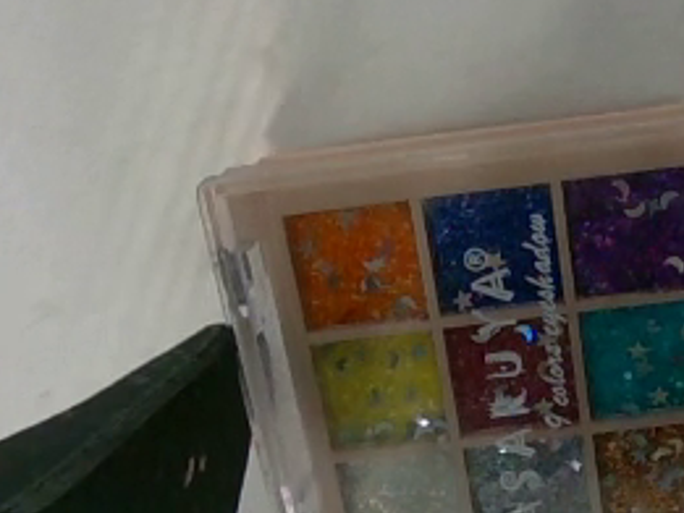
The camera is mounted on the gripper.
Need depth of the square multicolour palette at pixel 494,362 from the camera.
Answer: 0.145 metres
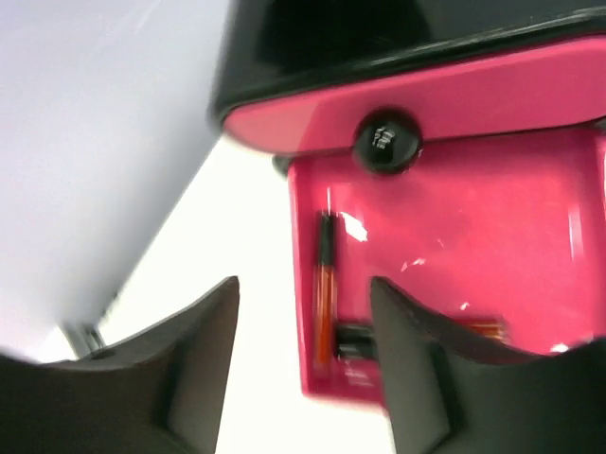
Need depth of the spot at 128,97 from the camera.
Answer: 0.398 metres
